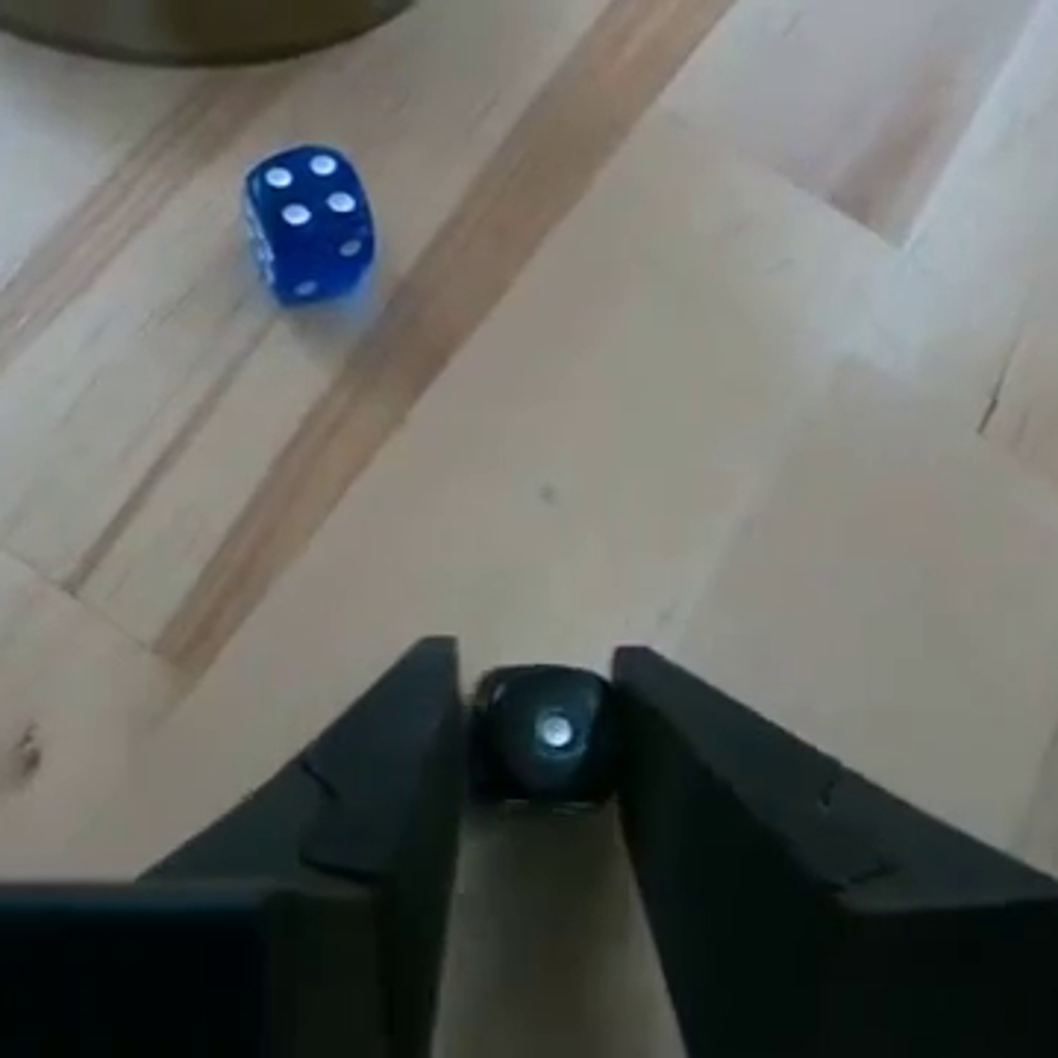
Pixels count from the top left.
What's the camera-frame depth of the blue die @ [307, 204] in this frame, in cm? 11.1 centimeters
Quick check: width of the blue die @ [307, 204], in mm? 14 millimeters
